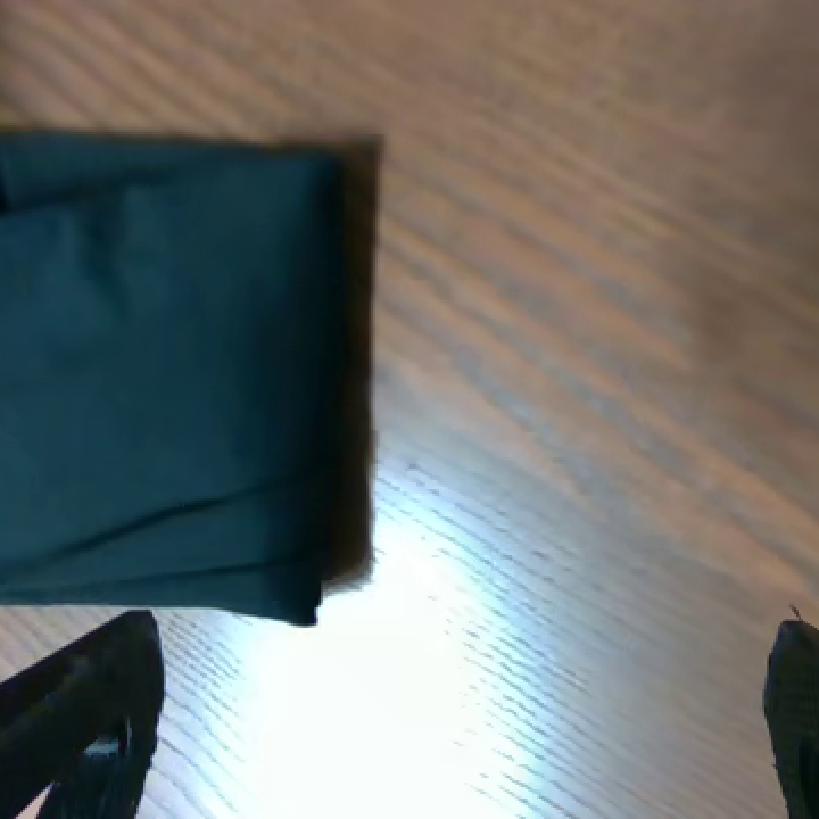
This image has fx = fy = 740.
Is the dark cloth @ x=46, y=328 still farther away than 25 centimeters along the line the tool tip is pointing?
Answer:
no
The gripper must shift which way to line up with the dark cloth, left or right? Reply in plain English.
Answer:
Left, judging by the image.
